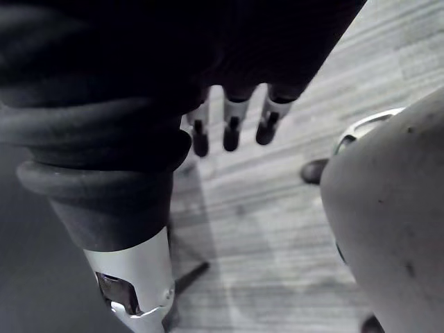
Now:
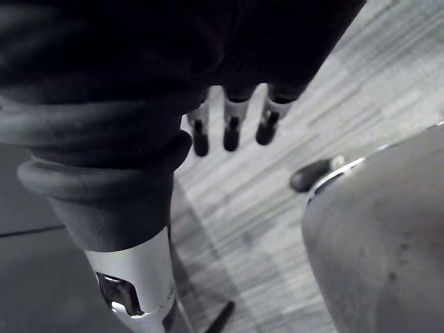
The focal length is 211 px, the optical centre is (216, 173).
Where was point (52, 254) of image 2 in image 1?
hidden
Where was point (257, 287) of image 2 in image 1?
[235, 257]
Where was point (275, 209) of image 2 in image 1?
[277, 192]
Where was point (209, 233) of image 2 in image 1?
[206, 196]
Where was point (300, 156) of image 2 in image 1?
[321, 147]
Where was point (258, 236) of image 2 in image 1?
[251, 212]
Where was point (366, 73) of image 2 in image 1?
[420, 82]
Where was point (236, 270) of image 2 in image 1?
[221, 236]
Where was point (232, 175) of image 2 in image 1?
[246, 147]
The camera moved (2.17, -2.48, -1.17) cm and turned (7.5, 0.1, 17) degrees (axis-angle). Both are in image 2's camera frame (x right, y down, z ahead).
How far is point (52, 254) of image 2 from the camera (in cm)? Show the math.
In image 1: hidden, so can't triangulate
Depth ≈ 30.9 cm
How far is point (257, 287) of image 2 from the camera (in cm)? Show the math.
In image 1: (235, 257)
Lens distortion: small
Corrected for the turn = (235, 257) rotated by (-7.5, -0.1, -17) degrees = (265, 280)
Shift in x = 265 - 257 = 8 px, too small to triangulate
Depth ≈ 59.0 cm
